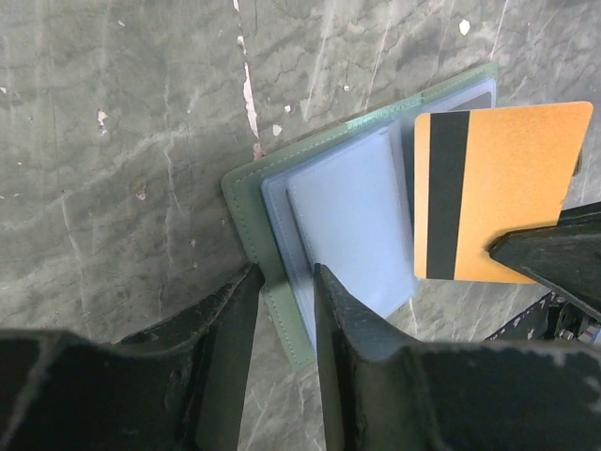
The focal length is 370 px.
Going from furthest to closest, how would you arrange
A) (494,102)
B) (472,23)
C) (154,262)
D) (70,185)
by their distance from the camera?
(494,102)
(472,23)
(154,262)
(70,185)

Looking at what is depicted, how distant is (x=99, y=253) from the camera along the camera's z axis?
119 millimetres

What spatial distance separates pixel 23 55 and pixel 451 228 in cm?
15.5

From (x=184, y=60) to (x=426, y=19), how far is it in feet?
0.363

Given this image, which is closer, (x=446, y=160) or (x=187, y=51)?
(x=187, y=51)

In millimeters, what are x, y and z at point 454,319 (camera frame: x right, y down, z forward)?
(108, 64, 256)

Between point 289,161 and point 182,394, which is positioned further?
point 289,161

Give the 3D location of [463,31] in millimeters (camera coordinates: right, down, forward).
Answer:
(79, -94, 175)

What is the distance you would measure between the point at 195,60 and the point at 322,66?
0.049 meters

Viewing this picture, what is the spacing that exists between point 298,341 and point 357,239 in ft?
0.193

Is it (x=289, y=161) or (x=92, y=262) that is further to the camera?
(x=289, y=161)

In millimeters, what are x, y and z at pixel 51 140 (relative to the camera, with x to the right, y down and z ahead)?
(-70, -25, 103)

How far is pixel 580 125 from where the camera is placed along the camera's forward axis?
116 mm

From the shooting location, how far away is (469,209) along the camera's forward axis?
147 millimetres

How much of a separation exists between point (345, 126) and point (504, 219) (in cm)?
7.4

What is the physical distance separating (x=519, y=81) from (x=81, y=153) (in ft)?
0.746

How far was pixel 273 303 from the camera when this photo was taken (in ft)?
0.534

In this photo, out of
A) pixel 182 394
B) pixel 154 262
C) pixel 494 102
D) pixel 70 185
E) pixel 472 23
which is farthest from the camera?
pixel 494 102

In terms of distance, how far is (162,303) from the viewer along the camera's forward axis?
5.36 inches

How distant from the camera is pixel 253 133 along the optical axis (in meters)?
0.135

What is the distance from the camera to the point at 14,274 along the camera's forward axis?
4.26 inches

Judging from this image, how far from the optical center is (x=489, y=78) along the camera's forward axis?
0.624 feet

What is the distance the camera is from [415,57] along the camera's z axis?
164 millimetres
